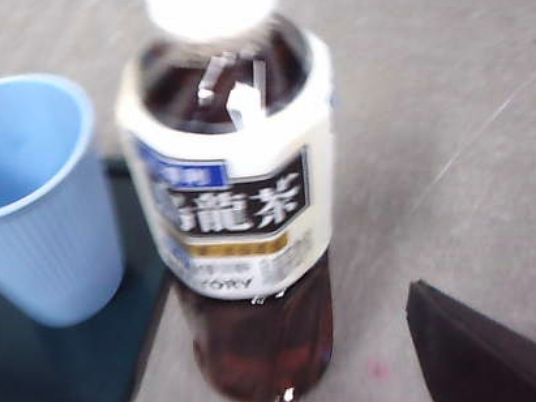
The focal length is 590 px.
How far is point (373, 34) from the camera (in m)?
0.42
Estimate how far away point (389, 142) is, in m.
0.35
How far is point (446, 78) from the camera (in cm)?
37.9
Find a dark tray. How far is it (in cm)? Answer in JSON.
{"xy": [63, 381], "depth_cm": 27.8}
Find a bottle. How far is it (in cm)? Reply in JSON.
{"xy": [224, 101], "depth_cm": 15.0}
